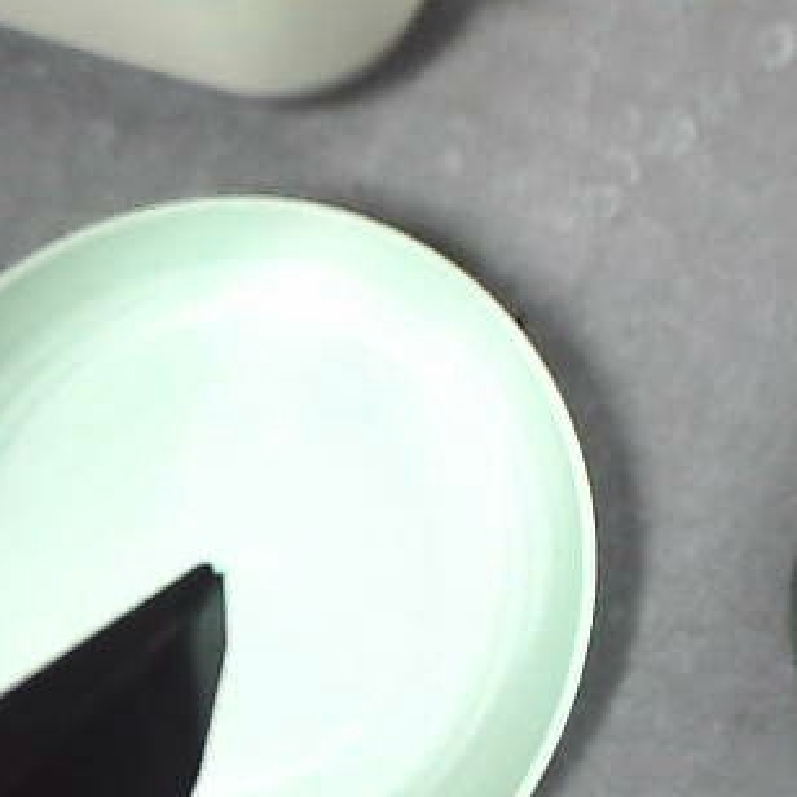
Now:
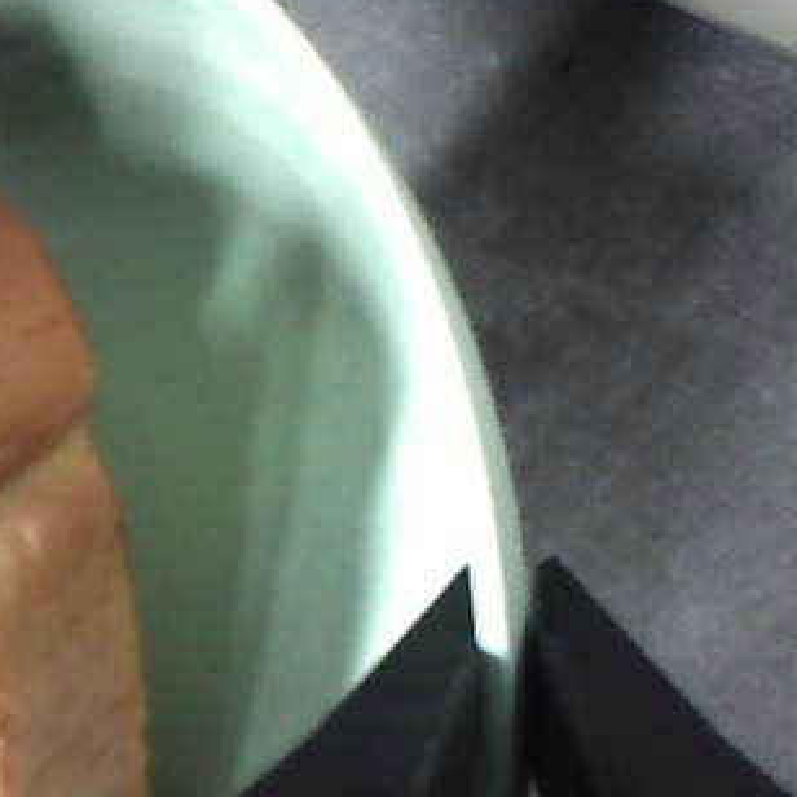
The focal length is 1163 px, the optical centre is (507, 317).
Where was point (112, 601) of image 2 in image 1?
out of view
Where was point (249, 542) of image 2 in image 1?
out of view
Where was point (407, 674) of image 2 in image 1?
on the gripper
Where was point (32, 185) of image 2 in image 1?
out of view
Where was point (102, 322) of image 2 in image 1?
out of view
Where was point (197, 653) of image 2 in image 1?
out of view
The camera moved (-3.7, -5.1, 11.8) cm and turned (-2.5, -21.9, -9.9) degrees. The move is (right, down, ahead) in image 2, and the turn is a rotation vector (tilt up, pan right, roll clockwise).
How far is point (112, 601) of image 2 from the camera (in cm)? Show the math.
In image 1: out of view, so can't triangulate
Estimated depth ≈ 14.3 cm
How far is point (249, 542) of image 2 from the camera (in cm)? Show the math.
In image 1: out of view, so can't triangulate
Estimated depth ≈ 16.3 cm
